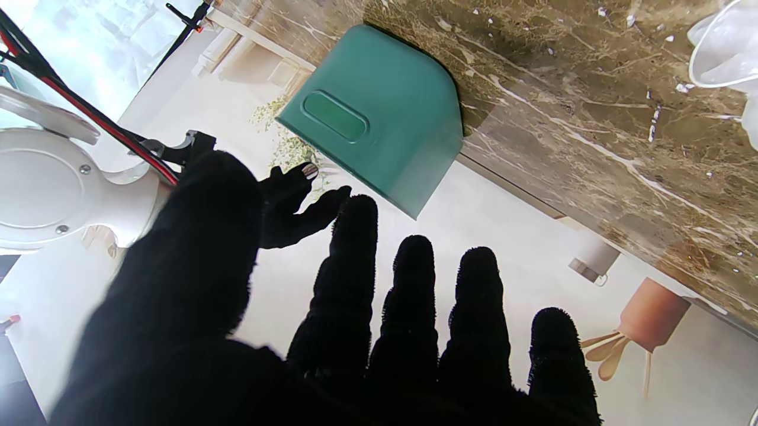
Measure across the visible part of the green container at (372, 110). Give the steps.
True size ≈ 14.1 cm
Edge pixels: (345, 168), (426, 56)
Size in pixels = sqrt((426 - 345)^2 + (168 - 56)^2) = 138 px
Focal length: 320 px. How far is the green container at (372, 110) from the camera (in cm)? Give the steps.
Depth = focal length * true size / size in pixels = 320 * 14.1 / 138 = 32.7 cm
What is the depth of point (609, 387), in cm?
50.0
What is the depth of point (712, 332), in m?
0.472
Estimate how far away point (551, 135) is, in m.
0.313
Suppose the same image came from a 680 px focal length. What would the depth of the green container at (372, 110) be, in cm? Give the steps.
Depth = focal length * true size / size in pixels = 680 * 14.1 / 138 = 69.5 cm
